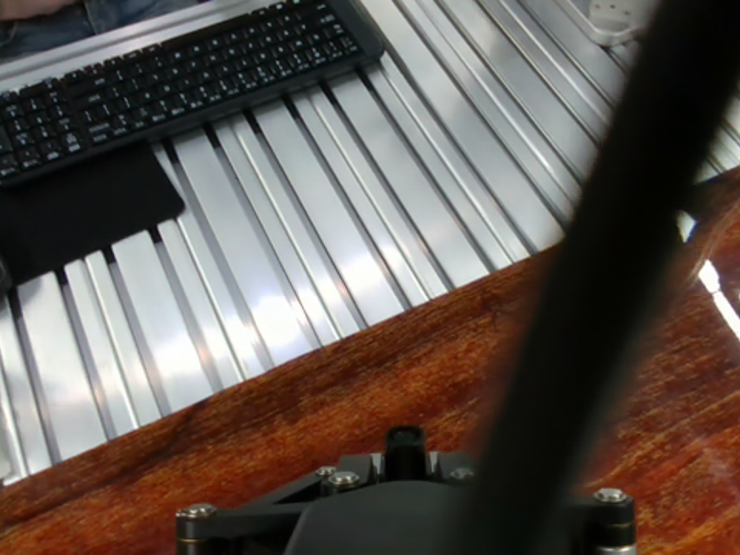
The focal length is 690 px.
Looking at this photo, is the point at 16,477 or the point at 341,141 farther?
the point at 341,141

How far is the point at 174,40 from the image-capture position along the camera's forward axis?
2.333 feet

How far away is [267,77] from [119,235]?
204 mm

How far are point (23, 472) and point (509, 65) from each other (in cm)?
56.1

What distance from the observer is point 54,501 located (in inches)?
19.50

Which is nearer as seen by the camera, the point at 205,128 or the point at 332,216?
the point at 332,216

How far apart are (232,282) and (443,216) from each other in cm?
19.0

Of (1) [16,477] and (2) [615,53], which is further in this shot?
(2) [615,53]

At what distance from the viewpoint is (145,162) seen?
2.121 ft

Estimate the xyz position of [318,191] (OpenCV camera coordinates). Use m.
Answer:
(-0.046, -0.077, 0.631)

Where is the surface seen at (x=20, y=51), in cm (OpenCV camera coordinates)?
(-54.2, -35.1, 112.5)

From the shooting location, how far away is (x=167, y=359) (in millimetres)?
551

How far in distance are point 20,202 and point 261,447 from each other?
0.317 metres

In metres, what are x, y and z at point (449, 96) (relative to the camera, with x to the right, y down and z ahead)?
(0.079, -0.179, 0.688)

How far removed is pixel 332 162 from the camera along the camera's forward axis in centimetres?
64.9

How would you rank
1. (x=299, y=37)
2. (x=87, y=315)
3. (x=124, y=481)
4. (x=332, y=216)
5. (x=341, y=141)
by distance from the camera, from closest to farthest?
(x=124, y=481) → (x=87, y=315) → (x=332, y=216) → (x=341, y=141) → (x=299, y=37)

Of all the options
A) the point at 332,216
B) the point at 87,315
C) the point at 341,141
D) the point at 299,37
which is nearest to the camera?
the point at 87,315

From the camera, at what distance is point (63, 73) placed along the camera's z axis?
715 millimetres

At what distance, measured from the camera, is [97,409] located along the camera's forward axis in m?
0.532

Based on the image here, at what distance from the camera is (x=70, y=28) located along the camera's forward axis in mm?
1131

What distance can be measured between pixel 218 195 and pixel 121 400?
0.651 feet

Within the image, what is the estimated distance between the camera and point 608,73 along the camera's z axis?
0.697m

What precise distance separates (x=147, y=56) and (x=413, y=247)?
334 mm
